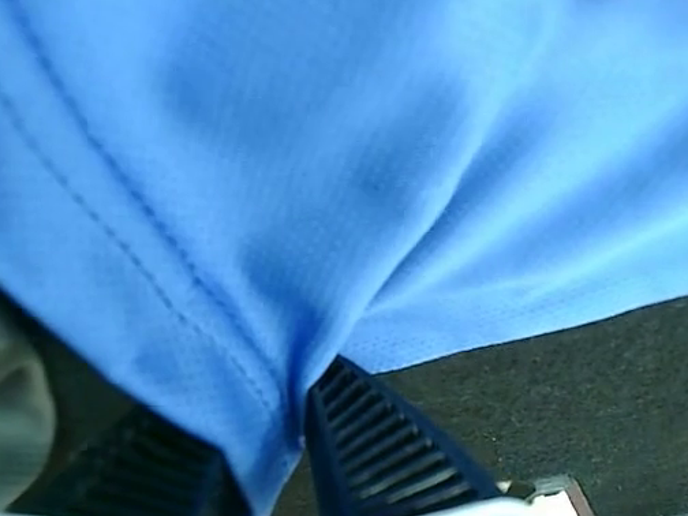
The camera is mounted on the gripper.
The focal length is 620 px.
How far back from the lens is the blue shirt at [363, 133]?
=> The blue shirt at [363, 133] has a depth from the camera of 4 in.
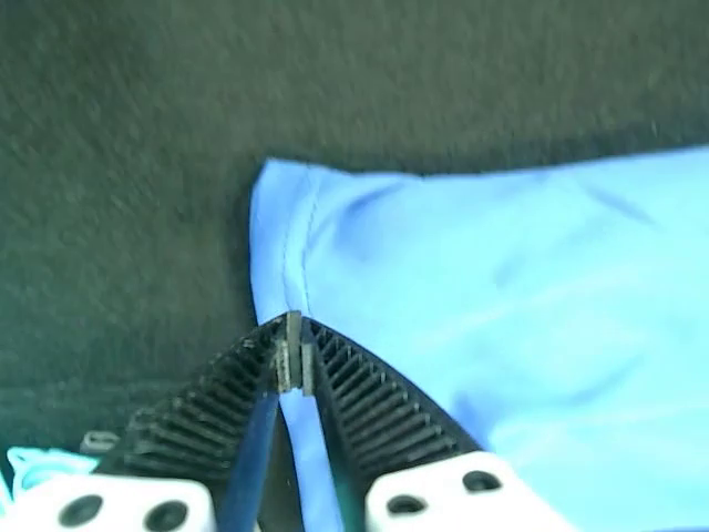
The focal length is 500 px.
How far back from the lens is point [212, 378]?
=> Point [212, 378] has a depth from the camera of 4 in.
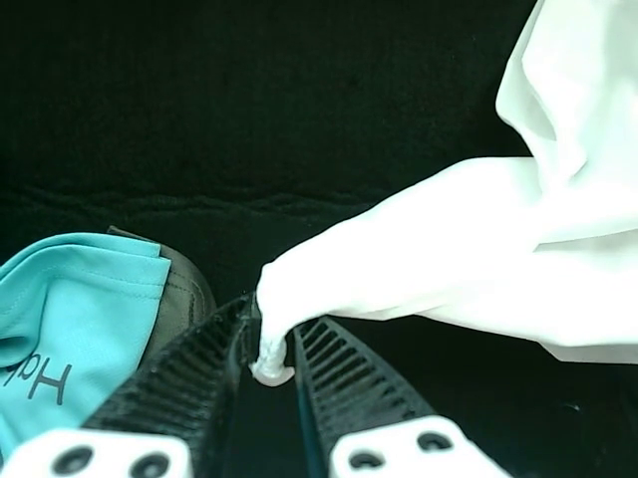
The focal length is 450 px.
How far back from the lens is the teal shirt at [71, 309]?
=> The teal shirt at [71, 309] has a depth from the camera of 8 in.
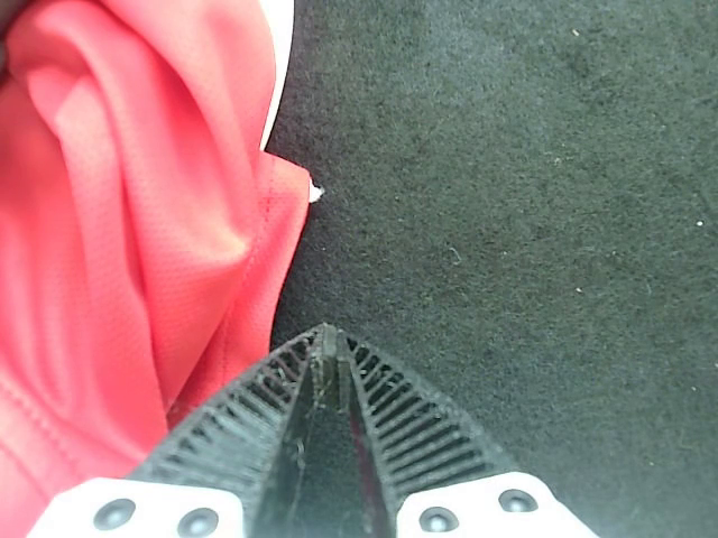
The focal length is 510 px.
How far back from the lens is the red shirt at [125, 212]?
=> The red shirt at [125, 212] has a depth from the camera of 5 in.
